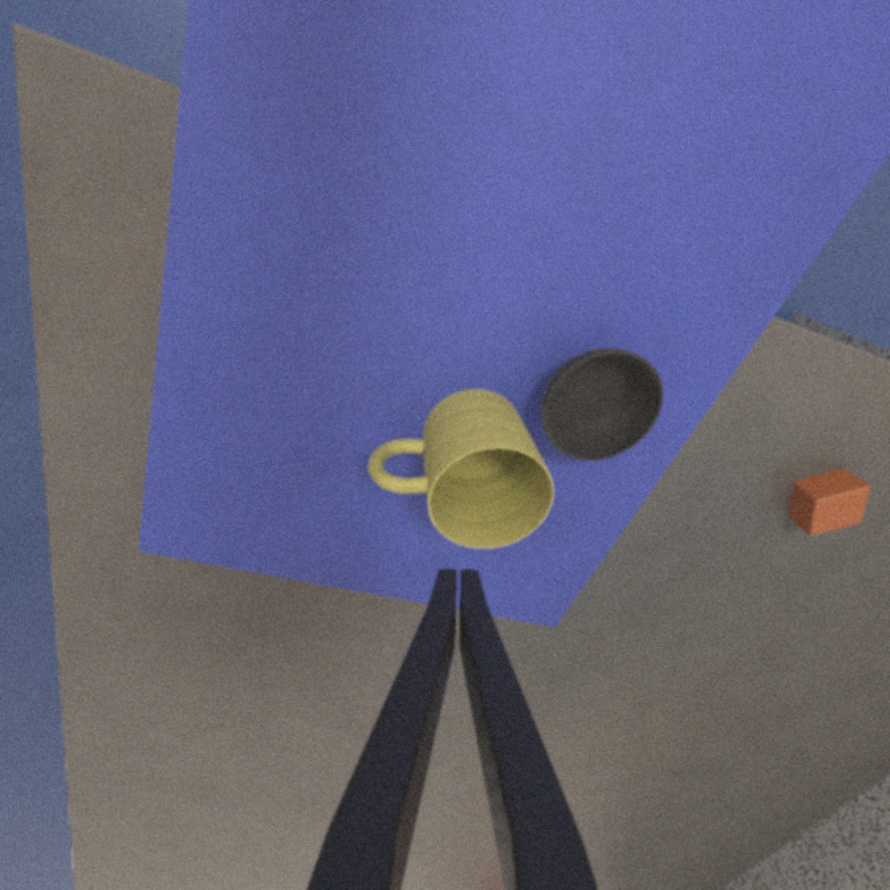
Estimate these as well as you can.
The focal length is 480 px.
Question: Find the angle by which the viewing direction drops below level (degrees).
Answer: Approx. 59 degrees

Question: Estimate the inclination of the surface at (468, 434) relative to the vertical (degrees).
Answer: Approx. 1 degree

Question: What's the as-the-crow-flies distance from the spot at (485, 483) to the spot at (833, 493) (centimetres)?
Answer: Approx. 29.2 cm

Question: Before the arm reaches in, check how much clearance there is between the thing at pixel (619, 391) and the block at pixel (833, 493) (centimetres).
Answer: Approx. 18.5 cm

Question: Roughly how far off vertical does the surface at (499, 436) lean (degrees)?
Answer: Approx. 1 degree

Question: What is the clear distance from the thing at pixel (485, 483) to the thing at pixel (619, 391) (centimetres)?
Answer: Approx. 1.0 cm

